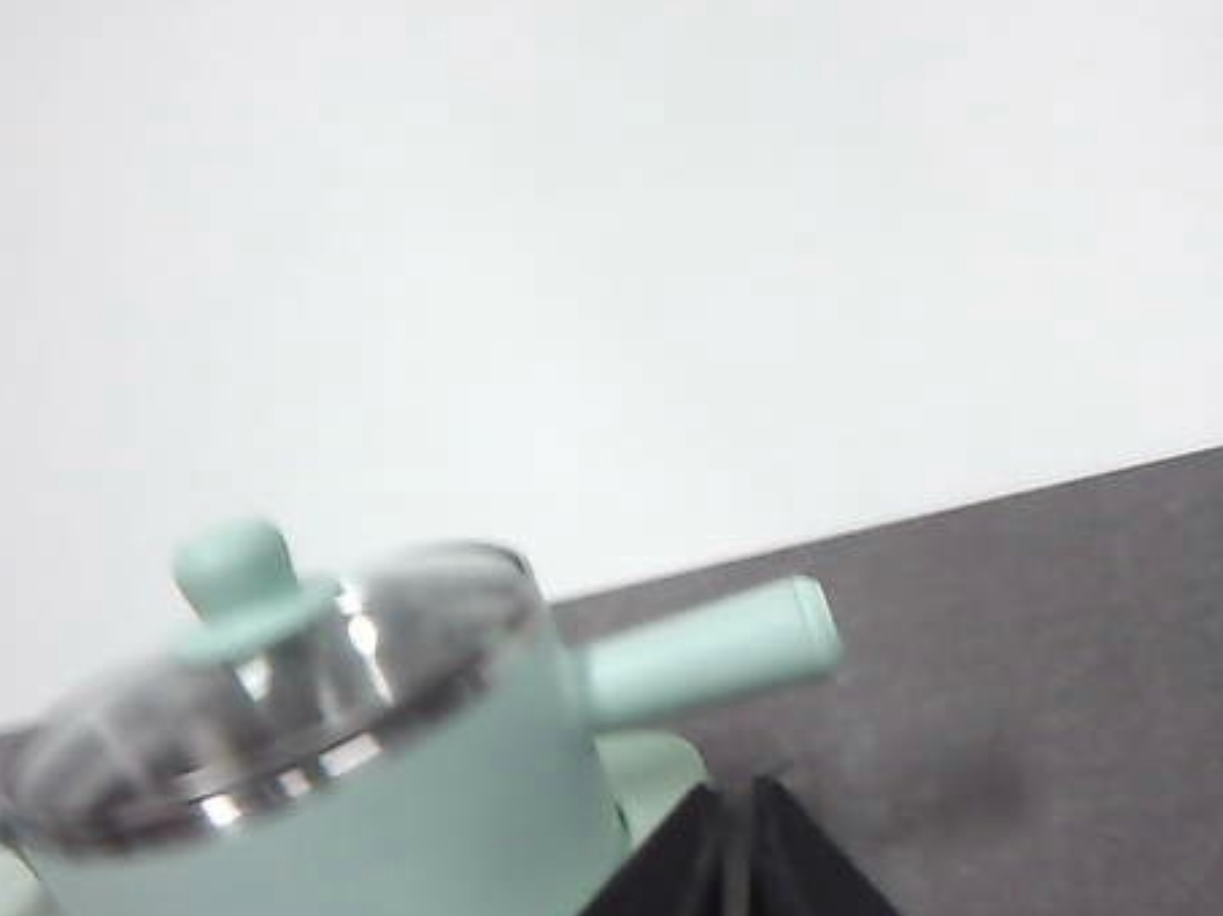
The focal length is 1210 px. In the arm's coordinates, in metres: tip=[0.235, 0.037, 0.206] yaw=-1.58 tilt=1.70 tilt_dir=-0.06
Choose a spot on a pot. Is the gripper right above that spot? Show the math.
Pot: pixel (314, 874)
Spot straight below the gripper: below the image
Error right in the image ≈ -0.129 m
Error up in the image ≈ 0.163 m
Image right, in the arm's axes = (cos(yaw), sin(yaw)) = (cos(-1.58), sin(-1.58)) = (-0.009, -1.000)
Image up, in the arm's axes = (-sin(yaw), cos(yaw)) = (1.000, -0.009)
Move = error right * image right + error up * image up = -0.129 * (-0.009, -1.000) + 0.163 * (1.000, -0.009) = (0.164, 0.128) m
New position = tip + move = (0.235, 0.037) + (0.164, 0.128) = (0.399, 0.165) m
Distance to move = sqrt(0.164^2 + 0.128^2) = 0.208 m
Lined up (within 0.02 m)? 0.208 >= 0.02, so no
